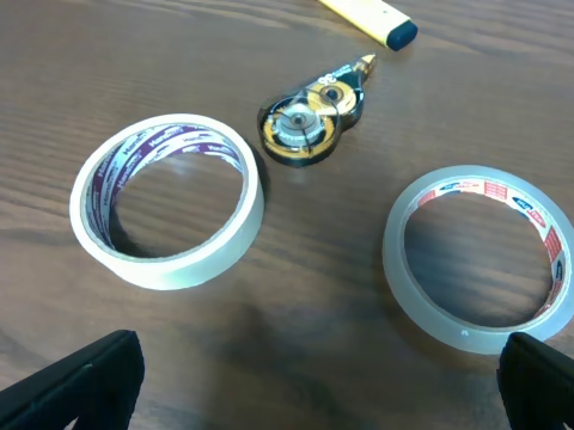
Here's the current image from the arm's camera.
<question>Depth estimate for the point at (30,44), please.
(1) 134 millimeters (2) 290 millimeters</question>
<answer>(2)</answer>
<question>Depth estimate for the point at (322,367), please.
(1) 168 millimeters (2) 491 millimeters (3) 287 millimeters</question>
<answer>(1)</answer>
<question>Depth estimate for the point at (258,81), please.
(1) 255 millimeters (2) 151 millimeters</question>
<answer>(1)</answer>
